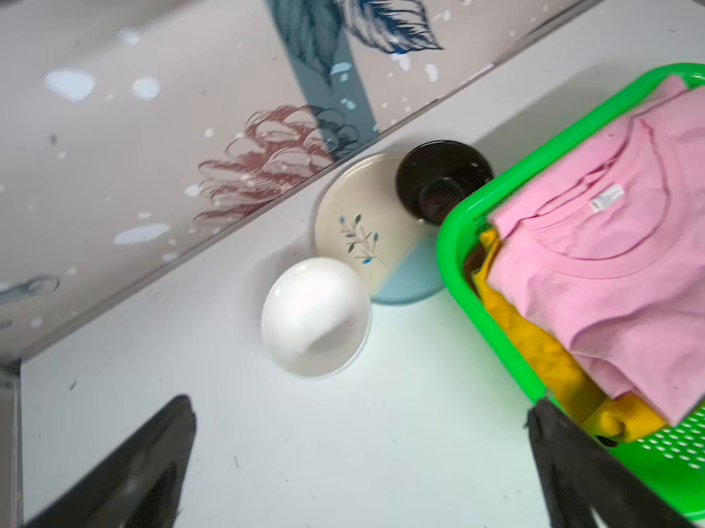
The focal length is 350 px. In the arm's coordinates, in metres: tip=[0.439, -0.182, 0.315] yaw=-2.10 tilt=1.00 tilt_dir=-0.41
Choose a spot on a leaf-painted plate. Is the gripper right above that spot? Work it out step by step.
Leaf-painted plate: pixel (369, 230)
Spot straight below the gripper: (416, 423)
Error right in the image ≈ -0.045 m
Error up in the image ≈ 0.206 m
Image right, in the arm's axes = (cos(yaw), sin(yaw)) = (cos(-2.10), sin(-2.10)) = (-0.505, -0.863)
Image up, in the arm's axes = (-sin(yaw), cos(yaw)) = (0.863, -0.505)
Move = error right * image right + error up * image up = -0.045 * (-0.505, -0.863) + 0.206 * (0.863, -0.505) = (0.201, -0.065) m
Target = tip + move = (0.439, -0.182) + (0.201, -0.065) = (0.640, -0.247) m
Length of the move = sqrt(0.201^2 + (-0.065)^2) = 0.211 m
Lined up (within 0.02 m)? 0.211 >= 0.02, so no
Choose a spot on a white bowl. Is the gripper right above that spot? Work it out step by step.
White bowl: pixel (314, 315)
Spot straight below the gripper: (416, 423)
Error right in the image ≈ -0.109 m
Error up in the image ≈ 0.102 m
Image right, in the arm's axes = (cos(yaw), sin(yaw)) = (cos(-2.10), sin(-2.10)) = (-0.505, -0.863)
Image up, in the arm's axes = (-sin(yaw), cos(yaw)) = (0.863, -0.505)
Move = error right * image right + error up * image up = -0.109 * (-0.505, -0.863) + 0.102 * (0.863, -0.505) = (0.143, 0.043) m
Target = tip + move = (0.439, -0.182) + (0.143, 0.043) = (0.582, -0.139) m
Length of the move = sqrt(0.143^2 + 0.043^2) = 0.149 m
Lined up (within 0.02 m)? 0.149 >= 0.02, so no
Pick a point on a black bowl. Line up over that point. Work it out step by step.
Black bowl: pixel (443, 178)
Spot straight below the gripper: (416, 423)
Error right in the image ≈ 0.053 m
Error up in the image ≈ 0.254 m
Image right, in the arm's axes = (cos(yaw), sin(yaw)) = (cos(-2.10), sin(-2.10)) = (-0.505, -0.863)
Image up, in the arm's axes = (-sin(yaw), cos(yaw)) = (0.863, -0.505)
Move = error right * image right + error up * image up = 0.053 * (-0.505, -0.863) + 0.254 * (0.863, -0.505) = (0.192, -0.174) m
Target = tip + move = (0.439, -0.182) + (0.192, -0.174) = (0.631, -0.356) m
Length of the move = sqrt(0.192^2 + (-0.174)^2) = 0.259 m
Lined up already (within 0.02 m)? 0.259 >= 0.02, so no
